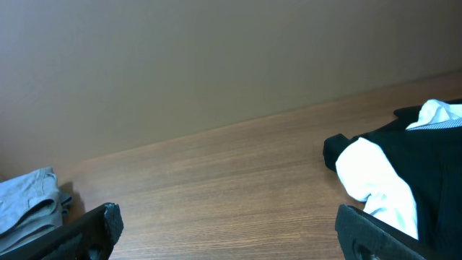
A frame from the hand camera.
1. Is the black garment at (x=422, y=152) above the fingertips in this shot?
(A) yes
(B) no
(A)
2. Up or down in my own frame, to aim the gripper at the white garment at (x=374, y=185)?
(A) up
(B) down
(B)
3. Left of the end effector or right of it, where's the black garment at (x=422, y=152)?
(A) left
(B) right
(B)
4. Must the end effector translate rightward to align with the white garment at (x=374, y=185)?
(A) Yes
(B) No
(A)
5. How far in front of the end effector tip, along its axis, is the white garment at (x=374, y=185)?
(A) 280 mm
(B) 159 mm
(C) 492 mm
(B)
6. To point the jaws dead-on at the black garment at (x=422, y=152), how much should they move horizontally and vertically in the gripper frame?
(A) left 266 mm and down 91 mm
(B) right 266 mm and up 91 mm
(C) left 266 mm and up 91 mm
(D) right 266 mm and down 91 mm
(D)
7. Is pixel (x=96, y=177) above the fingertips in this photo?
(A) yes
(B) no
(A)
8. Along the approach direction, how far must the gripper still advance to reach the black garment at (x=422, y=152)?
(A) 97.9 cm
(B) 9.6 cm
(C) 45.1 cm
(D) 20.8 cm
(D)
